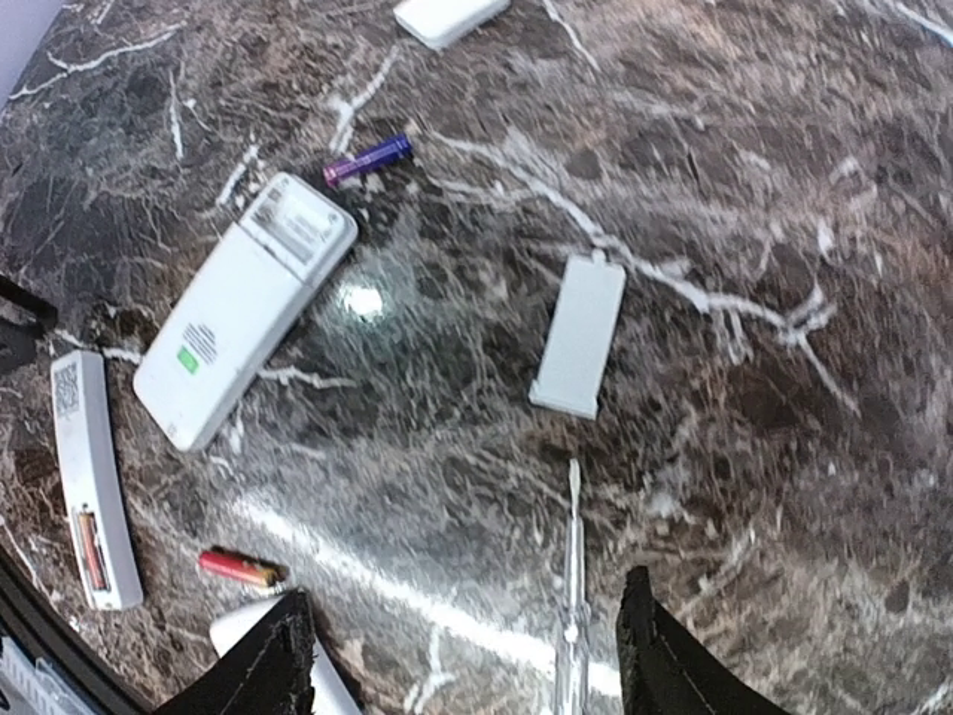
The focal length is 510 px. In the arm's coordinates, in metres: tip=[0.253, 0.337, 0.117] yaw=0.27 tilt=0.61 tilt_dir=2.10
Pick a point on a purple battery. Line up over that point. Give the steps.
Purple battery: pixel (392, 149)
Where the gripper would land: (512, 524)
Gap right in the picture ≈ -0.050 m
Gap up in the picture ≈ 0.164 m
Picture right, in the arm's axes = (cos(yaw), sin(yaw)) = (cos(0.27), sin(0.27)) = (0.964, 0.267)
Picture up, in the arm's axes = (-sin(yaw), cos(yaw)) = (-0.267, 0.964)
Move = gap right · picture right + gap up · picture up = -0.050 · (0.964, 0.267) + 0.164 · (-0.267, 0.964) = (-0.092, 0.145) m
New position = tip + move = (0.253, 0.337) + (-0.092, 0.145) = (0.161, 0.482) m
Distance to move = √((-0.092)² + 0.145²) = 0.172 m
Lined up before moving (within 0.02 m)? 0.172 ≥ 0.02, so no
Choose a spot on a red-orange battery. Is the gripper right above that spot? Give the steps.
Red-orange battery: pixel (233, 566)
Where the gripper would land: (512, 524)
Gap right in the picture ≈ -0.130 m
Gap up in the picture ≈ -0.027 m
Picture right, in the arm's axes = (cos(yaw), sin(yaw)) = (cos(0.27), sin(0.27)) = (0.964, 0.267)
Picture up, in the arm's axes = (-sin(yaw), cos(yaw)) = (-0.267, 0.964)
Move = gap right · picture right + gap up · picture up = -0.130 · (0.964, 0.267) + (-0.027) · (-0.267, 0.964) = (-0.118, -0.061) m
New position = tip + move = (0.253, 0.337) + (-0.118, -0.061) = (0.135, 0.276) m
Distance to move = √((-0.118)² + (-0.061)²) = 0.133 m
Lined up (within 0.02 m)? 0.133 ≥ 0.02, so no
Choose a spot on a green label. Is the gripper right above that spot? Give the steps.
Green label: pixel (186, 358)
Where the gripper would land: (512, 524)
Gap right in the picture ≈ -0.150 m
Gap up in the picture ≈ 0.070 m
Picture right, in the arm's axes = (cos(yaw), sin(yaw)) = (cos(0.27), sin(0.27)) = (0.964, 0.267)
Picture up, in the arm's axes = (-sin(yaw), cos(yaw)) = (-0.267, 0.964)
Move = gap right · picture right + gap up · picture up = -0.150 · (0.964, 0.267) + 0.070 · (-0.267, 0.964) = (-0.163, 0.027) m
New position = tip + move = (0.253, 0.337) + (-0.163, 0.027) = (0.090, 0.364) m
Distance to move = √((-0.163)² + 0.027²) = 0.165 m
Lined up (within 0.02 m)? 0.165 ≥ 0.02, so no
